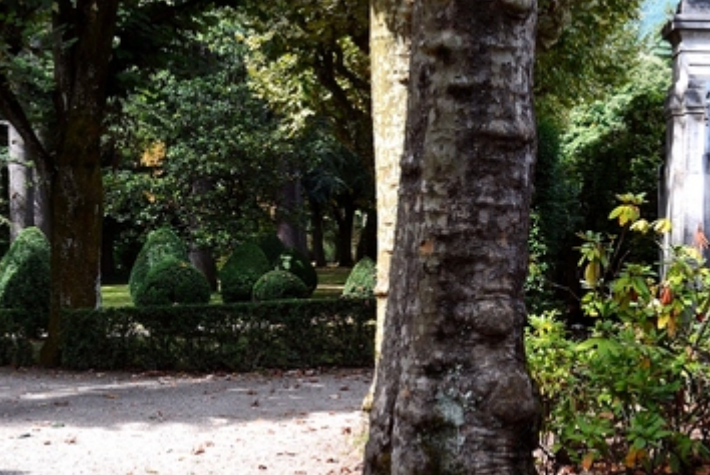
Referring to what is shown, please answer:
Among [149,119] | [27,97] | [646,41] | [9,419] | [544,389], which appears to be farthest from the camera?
[646,41]

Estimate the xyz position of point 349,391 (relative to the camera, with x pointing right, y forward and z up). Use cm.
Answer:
(-6, 1277, -187)

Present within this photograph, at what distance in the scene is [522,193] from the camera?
441cm

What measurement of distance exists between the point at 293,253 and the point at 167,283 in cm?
726

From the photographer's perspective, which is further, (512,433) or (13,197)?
(13,197)

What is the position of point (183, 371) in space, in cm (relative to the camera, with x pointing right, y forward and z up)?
(-250, 1532, -196)

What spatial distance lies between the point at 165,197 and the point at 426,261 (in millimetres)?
21179

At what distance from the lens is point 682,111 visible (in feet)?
40.2

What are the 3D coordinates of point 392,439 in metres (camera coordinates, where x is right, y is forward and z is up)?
(0.16, 4.47, -0.85)

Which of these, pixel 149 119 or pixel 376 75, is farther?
pixel 149 119

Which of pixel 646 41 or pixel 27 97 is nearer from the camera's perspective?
pixel 27 97

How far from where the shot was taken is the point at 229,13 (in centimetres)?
1591

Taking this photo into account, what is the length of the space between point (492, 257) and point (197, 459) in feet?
15.5

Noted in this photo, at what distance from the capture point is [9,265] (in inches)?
720

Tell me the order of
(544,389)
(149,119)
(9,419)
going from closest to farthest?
(544,389) < (9,419) < (149,119)

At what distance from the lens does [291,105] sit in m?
20.9

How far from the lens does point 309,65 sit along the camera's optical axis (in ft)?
56.1

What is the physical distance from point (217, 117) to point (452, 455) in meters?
20.7

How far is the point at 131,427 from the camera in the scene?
32.5 feet

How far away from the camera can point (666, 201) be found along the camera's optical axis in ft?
41.3

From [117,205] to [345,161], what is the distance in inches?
278

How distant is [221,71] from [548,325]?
19146 millimetres

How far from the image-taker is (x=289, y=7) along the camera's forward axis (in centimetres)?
1578
